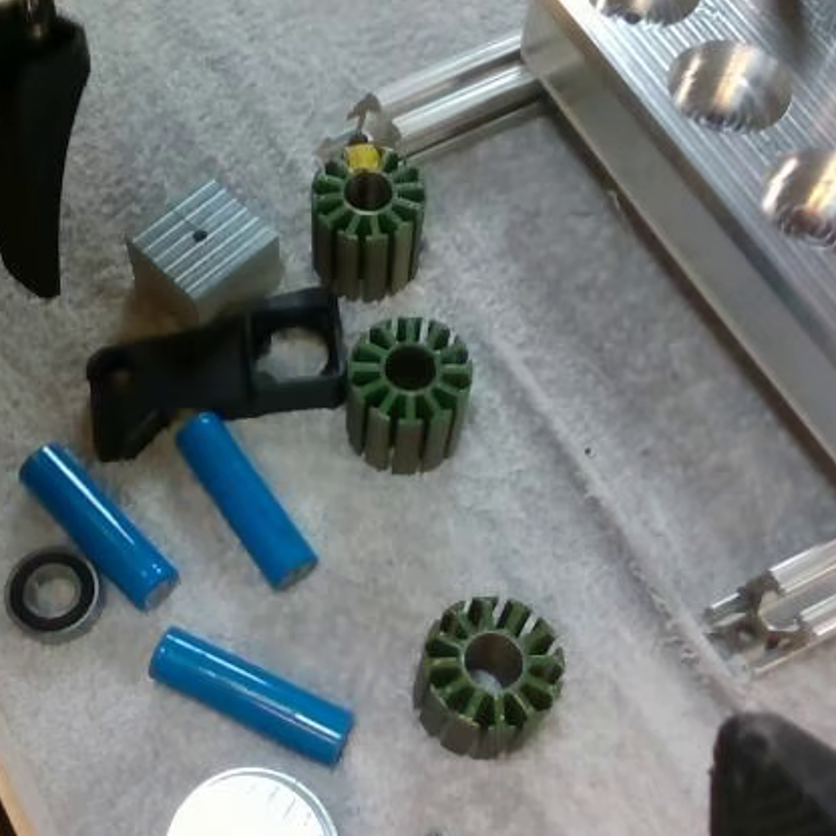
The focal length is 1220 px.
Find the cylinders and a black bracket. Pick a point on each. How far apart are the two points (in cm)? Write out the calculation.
Cylinders: pixel (242, 499), depth ~ 39.5 cm
Black bracket: pixel (212, 368), depth ~ 41.5 cm
Difference across the image ~ 4.5 cm
Depth difference = 41.5 - 39.5 = 2.0 cm
Straight-line distance = sqrt(difference across the image**2 + depth difference**2) = sqrt(4.5**2 + 2.0**2) = 4.9 cm
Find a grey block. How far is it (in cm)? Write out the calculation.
Location: (203, 248)
Edge pixels: (154, 300), (261, 218)
Apparent span = sqrt((261 - 154)**2 + (300 - 218)**2) = 135 px
Real span ~ 4.7 cm
Depth = focal length * real span / apparent span = 1220 * 4.7 / 135 = 42.5 cm
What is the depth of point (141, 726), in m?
0.380
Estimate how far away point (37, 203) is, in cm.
30.4
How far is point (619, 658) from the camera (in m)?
0.381
